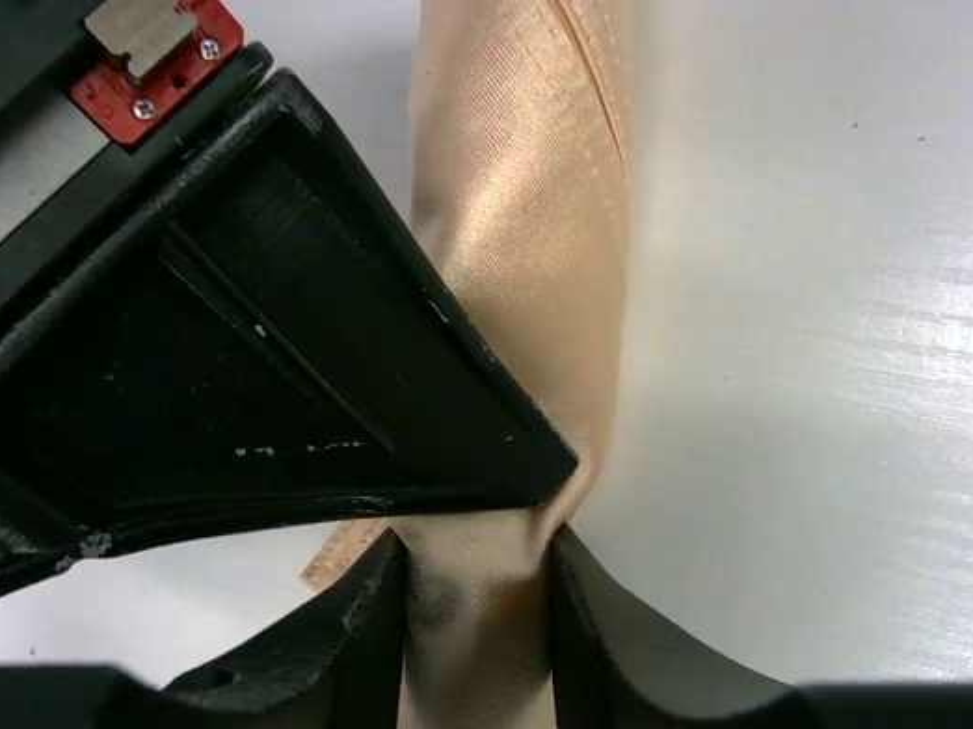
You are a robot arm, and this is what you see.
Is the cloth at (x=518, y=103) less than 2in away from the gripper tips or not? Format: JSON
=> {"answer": false}
